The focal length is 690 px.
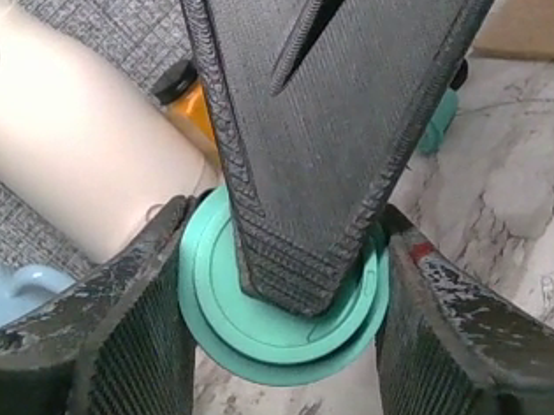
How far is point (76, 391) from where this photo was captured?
0.06 m

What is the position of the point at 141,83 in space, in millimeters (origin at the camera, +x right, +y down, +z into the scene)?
(-142, -131, 721)

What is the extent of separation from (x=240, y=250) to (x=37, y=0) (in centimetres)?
62.3

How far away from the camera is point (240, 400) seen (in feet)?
1.41

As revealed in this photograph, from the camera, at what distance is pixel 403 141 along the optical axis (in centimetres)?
10.5

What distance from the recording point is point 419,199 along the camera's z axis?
0.44m

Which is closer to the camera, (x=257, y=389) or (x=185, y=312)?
(x=185, y=312)

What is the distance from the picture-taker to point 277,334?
112mm

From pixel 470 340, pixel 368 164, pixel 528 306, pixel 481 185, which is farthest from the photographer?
pixel 481 185

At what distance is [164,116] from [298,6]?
0.50 m

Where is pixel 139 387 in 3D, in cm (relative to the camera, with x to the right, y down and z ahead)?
(-1.7, 2.2, 8.7)

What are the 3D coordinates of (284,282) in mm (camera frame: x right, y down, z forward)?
(1, 11, 107)

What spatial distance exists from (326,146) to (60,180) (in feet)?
1.54

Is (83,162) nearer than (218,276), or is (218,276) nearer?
(218,276)

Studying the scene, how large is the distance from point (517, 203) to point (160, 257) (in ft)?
1.03

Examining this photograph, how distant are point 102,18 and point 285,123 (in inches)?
24.97

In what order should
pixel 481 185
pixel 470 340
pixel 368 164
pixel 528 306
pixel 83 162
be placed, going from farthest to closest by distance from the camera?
pixel 83 162 > pixel 481 185 > pixel 528 306 > pixel 368 164 > pixel 470 340

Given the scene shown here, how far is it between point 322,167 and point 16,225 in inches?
24.49

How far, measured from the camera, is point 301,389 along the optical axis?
401 mm

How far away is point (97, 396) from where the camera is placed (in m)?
0.07

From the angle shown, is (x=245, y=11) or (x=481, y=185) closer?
(x=245, y=11)

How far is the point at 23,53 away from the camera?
51.1 centimetres

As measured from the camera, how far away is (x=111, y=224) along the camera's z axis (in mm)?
564
